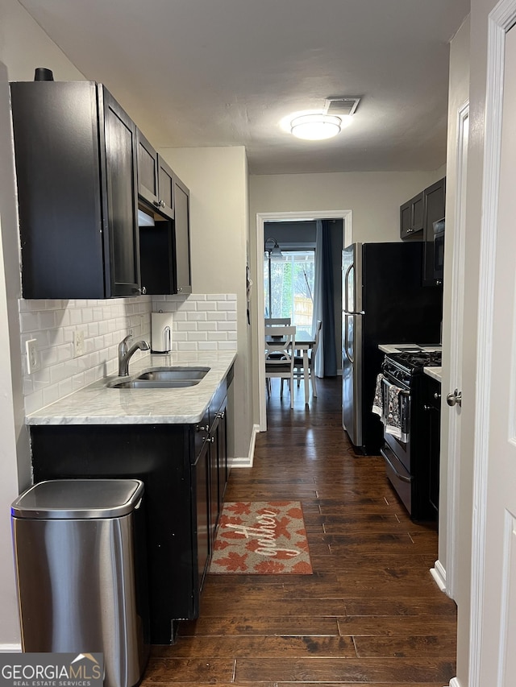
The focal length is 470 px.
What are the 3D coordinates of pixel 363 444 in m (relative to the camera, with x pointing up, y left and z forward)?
(-0.87, -0.90, 4.07)

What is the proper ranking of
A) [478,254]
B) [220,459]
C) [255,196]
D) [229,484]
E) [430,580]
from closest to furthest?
[478,254] < [430,580] < [220,459] < [229,484] < [255,196]

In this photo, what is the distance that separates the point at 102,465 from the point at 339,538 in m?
1.52

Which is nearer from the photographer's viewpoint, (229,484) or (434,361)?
(434,361)

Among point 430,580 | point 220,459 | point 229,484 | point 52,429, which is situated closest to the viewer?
point 52,429

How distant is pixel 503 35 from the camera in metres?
1.26

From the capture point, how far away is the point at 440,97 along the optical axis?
2.70 meters

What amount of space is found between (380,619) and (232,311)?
2315mm

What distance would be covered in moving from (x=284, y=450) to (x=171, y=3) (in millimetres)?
3352

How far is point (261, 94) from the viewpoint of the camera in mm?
2615

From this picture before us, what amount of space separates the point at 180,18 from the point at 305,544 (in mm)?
2587

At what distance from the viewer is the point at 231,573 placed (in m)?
2.39

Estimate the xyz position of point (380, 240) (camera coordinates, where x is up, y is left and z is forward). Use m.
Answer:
(0.97, -1.15, 4.46)

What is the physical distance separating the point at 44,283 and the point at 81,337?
0.58m

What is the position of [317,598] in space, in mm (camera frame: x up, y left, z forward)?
(-1169, -271, 2172)

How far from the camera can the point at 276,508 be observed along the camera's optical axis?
309 cm

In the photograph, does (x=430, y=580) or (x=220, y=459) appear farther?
(x=220, y=459)

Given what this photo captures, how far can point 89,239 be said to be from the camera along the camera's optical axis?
1777mm

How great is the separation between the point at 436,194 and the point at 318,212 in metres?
1.32

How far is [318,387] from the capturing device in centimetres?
704

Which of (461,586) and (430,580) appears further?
(430,580)

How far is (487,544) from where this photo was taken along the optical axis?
4.53 ft

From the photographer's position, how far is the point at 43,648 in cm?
159
